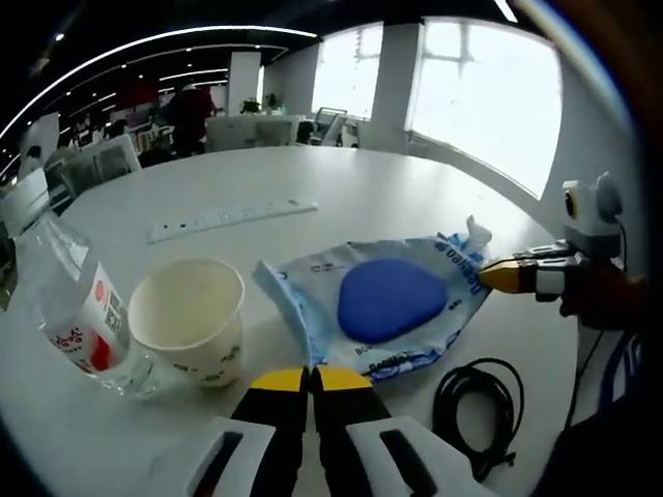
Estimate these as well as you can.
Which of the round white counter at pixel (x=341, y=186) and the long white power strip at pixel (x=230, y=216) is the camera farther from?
The round white counter.
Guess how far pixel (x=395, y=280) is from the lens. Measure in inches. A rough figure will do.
7 inches.
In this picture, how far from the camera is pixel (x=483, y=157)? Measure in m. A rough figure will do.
1.63 meters.
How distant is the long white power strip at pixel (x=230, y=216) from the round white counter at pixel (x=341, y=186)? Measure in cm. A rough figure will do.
23 centimeters.
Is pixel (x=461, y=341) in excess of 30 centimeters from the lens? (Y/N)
N.
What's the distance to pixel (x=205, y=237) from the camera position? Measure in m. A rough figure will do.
0.28 meters.
